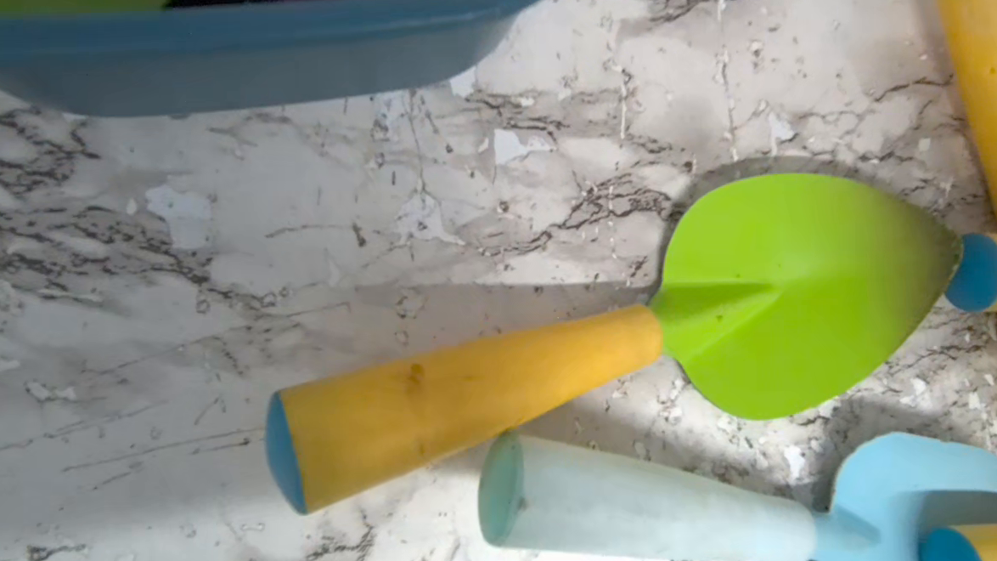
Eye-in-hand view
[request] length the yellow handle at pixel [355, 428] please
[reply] 10.1 centimetres
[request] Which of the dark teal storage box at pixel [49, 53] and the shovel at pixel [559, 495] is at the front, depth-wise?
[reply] the dark teal storage box
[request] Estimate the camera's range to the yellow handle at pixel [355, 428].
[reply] 12.1 centimetres
